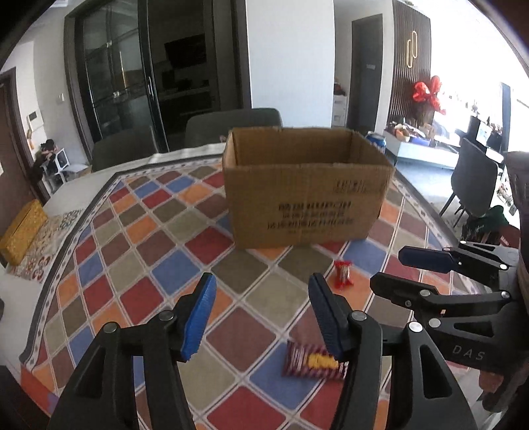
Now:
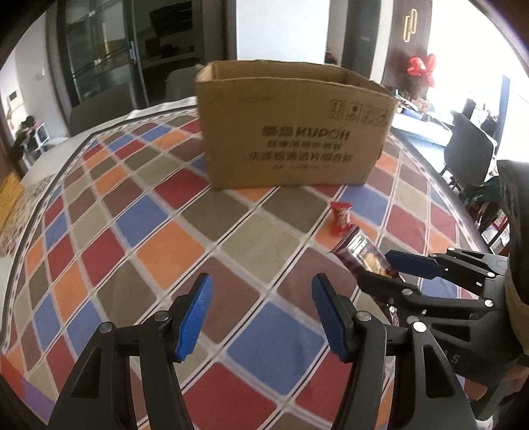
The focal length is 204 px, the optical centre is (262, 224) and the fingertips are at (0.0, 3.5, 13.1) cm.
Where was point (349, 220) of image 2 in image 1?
[349, 276]
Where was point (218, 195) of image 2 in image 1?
[242, 255]
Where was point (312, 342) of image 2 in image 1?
[315, 372]
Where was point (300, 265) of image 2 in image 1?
[308, 313]
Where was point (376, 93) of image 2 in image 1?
[374, 168]
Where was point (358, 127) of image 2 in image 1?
[358, 197]
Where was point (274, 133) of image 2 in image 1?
[288, 208]
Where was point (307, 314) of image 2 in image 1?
[312, 350]
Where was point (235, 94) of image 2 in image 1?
[255, 180]
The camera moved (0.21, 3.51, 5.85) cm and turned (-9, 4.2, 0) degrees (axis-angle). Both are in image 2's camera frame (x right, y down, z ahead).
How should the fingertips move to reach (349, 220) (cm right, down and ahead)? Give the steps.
In image 1: (349, 276)
Lens distortion: too large to triangulate
Depth: about 24.1 cm
Right of the camera: about 11.1 cm
Down from the camera: about -0.6 cm
Offset = (right, down, depth) - fingertips = (11.1, -0.6, 24.1) - (0.0, 3.5, 13.1) = (11.1, -4.1, 11.0) cm
If I closed now, would that point be between the fingertips? no
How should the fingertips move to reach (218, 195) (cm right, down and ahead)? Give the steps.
In image 1: (242, 255)
Lens distortion: small
With the camera's turn undone = (242, 255) rotated by (9, -4.2, 0) degrees = (227, 223)
Disparity in y = 223 - 195 = 28 px
Pixels from centre = 223 - 224 = -1 px
Depth = (focal length * move down - pixels from centre * move ahead) / disparity = (204 * 3.51 - (-1) * 5.85) / 28 = (716.04 - (-5.85)) / 28 = 721.89 / 28 = 25.8 cm
Right of the camera: about -5.7 cm
Down from the camera: about -3.8 cm
Offset = (right, down, depth) - fingertips = (-5.7, -3.8, 25.8) - (0.0, 3.5, 13.1) = (-5.7, -7.3, 12.7) cm
If I closed now, would that point be between the fingertips? no
